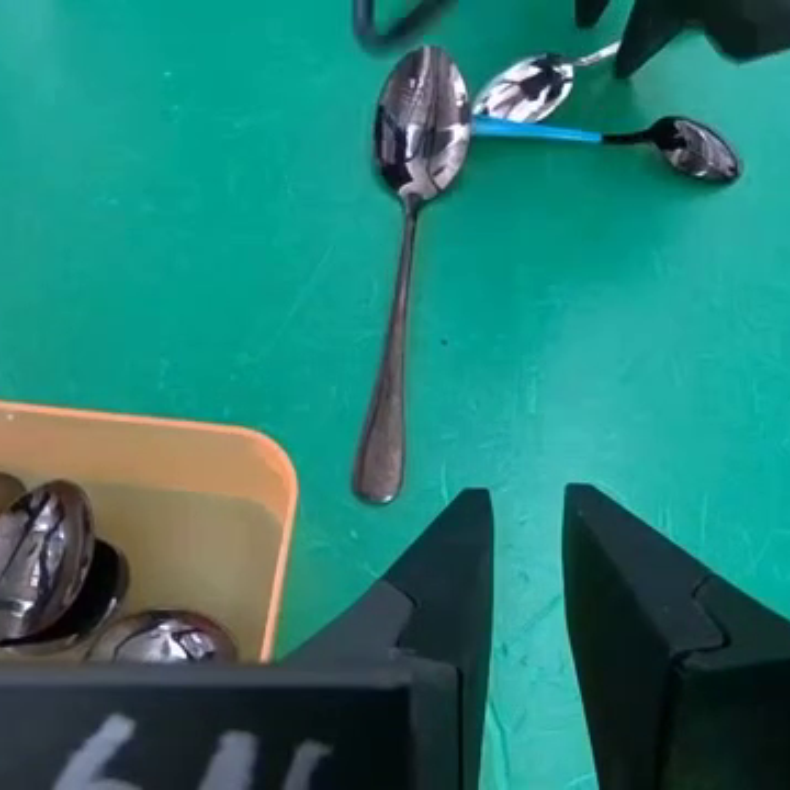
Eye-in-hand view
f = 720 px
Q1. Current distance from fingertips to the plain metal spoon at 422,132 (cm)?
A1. Something like 24.0 cm.

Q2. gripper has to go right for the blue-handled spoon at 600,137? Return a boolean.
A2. true

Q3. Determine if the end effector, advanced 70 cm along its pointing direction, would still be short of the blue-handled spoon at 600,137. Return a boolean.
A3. false

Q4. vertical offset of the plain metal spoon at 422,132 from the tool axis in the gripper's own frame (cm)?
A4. You'd move 5.5 cm up.

